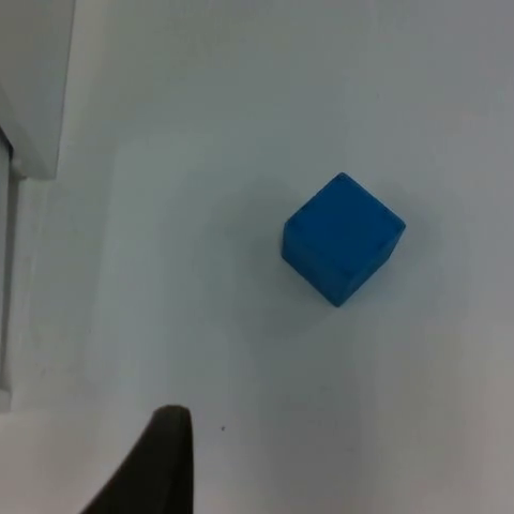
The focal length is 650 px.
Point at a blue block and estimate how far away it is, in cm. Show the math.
Location: (342, 236)
Edge pixels: (302, 275), (377, 200)
Size in the image = √((377 − 302)² + (275 − 200)²) = 106 px
Real size ≈ 6.3 cm
Distance = focal length × real size / size in the image = 650 × 6.3 / 106 = 38.6 cm
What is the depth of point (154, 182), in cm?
43.2
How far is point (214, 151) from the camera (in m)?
0.439
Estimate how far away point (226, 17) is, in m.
0.482
